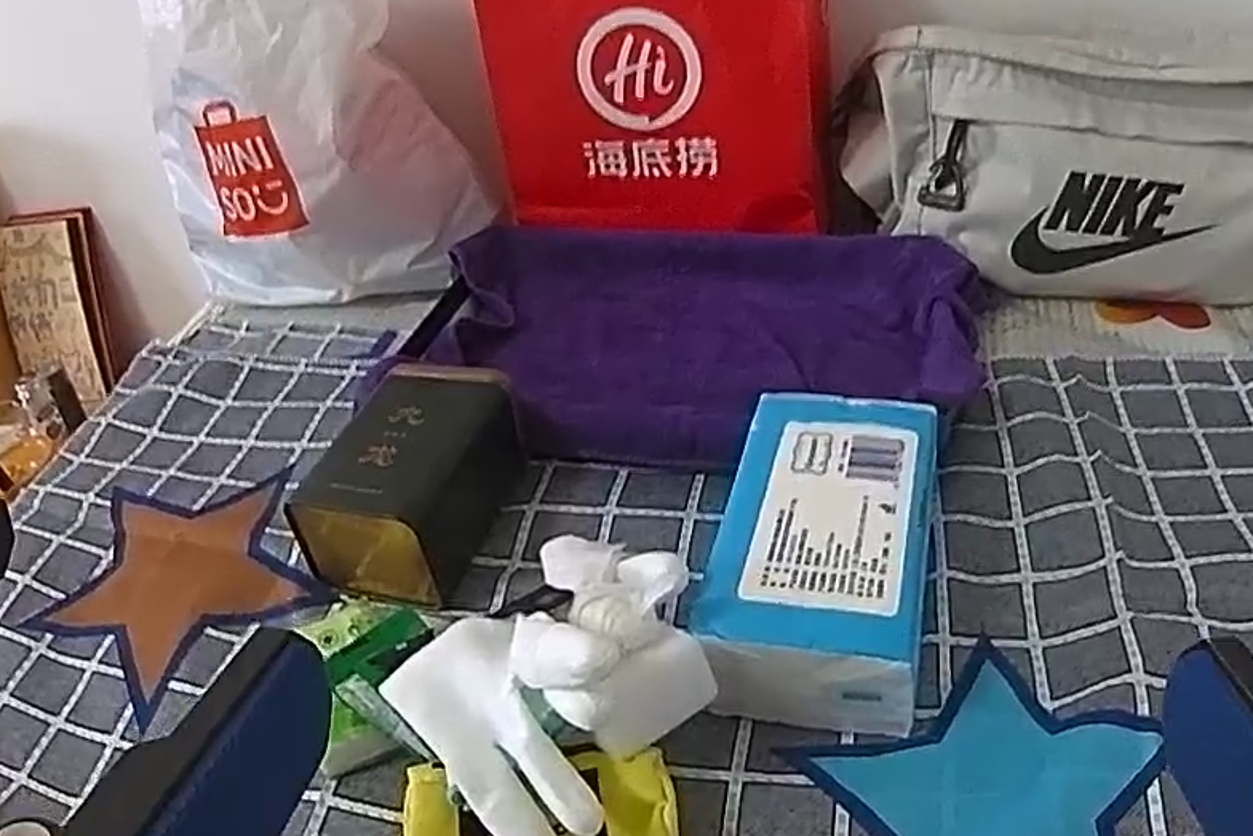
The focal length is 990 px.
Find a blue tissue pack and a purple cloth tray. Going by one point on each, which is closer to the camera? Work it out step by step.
Blue tissue pack: at (803, 614), depth ≈ 37.6 cm
Purple cloth tray: at (633, 347), depth ≈ 63.8 cm
Compare the depths: 37.6 < 63.8
Answer: blue tissue pack
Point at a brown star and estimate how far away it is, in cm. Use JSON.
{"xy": [181, 571], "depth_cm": 47.6}
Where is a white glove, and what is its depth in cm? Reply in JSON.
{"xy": [456, 694], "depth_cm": 35.6}
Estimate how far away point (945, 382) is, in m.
0.525
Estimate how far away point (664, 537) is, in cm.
49.4
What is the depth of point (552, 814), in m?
0.332
